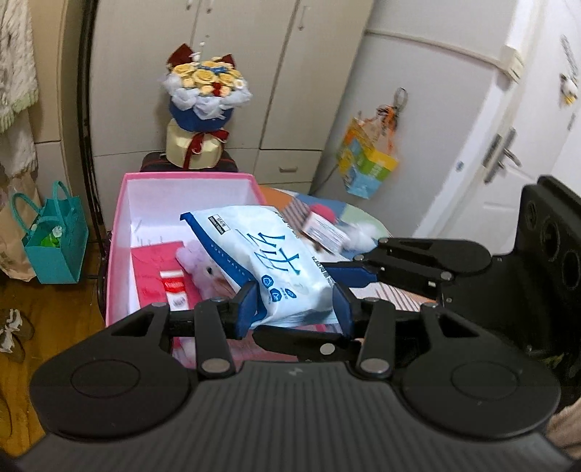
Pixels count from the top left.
To retreat from the red packet at [163, 276], should a gripper at the image's centre head right or left in the picture?
=> right
Suppose a pointer is wrongly resting on the pale purple plush toy instead of the tag at [329, 229]. To fix it, should it slide right or left in the picture?
=> right
Would someone who claims the pale purple plush toy lies left of the image centre be mistaken?
=> no
Turning the image 90 degrees counterclockwise, in which half would the red packet at [163, 276] land, bottom or top?
=> bottom
If the two objects were slid sideways until they lined up along the camera's line of sight, which would be blocked from view, the pale purple plush toy or the paper flower bouquet?
=> the paper flower bouquet
If you were aiming the camera, would you swing it left or right to put the open pink box at [120, 232] dead centre?
=> left
